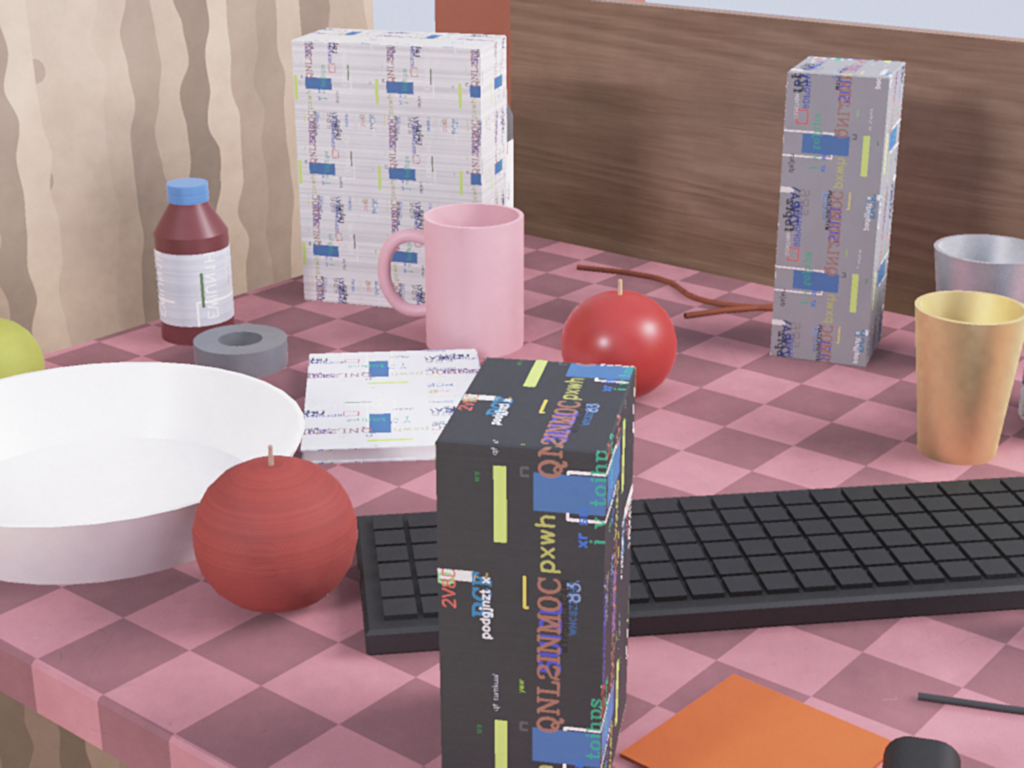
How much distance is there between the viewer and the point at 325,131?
1.210m

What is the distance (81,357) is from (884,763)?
0.712 meters

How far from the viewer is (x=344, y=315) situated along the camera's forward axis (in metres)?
1.230

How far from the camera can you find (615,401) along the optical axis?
60.9 cm

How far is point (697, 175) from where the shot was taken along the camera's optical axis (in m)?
1.407

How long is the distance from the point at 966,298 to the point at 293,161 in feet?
2.368

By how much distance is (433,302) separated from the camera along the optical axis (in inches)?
44.73

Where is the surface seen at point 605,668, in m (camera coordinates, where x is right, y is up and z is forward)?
(0.036, -0.111, 0.606)

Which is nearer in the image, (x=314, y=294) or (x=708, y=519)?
(x=708, y=519)

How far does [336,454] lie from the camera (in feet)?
3.147

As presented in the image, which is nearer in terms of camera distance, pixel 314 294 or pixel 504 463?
pixel 504 463

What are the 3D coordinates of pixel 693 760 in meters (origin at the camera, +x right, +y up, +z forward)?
(0.077, -0.160, 0.661)

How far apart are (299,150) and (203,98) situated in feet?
0.651

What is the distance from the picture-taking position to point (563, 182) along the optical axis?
1507 millimetres

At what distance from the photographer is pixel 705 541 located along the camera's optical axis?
0.822 metres

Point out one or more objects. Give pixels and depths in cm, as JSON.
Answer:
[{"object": "tile", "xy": [755, 734], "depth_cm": 67.9}, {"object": "book", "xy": [382, 403], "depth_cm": 102.6}]

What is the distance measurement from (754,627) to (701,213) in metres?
0.706

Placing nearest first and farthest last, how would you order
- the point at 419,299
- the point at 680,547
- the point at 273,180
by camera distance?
the point at 680,547
the point at 419,299
the point at 273,180
